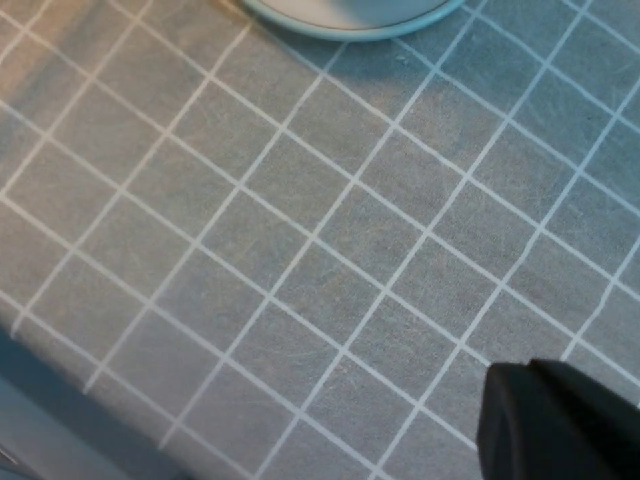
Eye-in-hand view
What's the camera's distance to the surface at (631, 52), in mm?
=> 349
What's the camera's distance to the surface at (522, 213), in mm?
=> 333
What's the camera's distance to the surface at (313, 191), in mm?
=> 326
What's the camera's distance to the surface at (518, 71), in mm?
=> 342
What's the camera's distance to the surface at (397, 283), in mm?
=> 323
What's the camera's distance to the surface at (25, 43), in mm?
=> 324
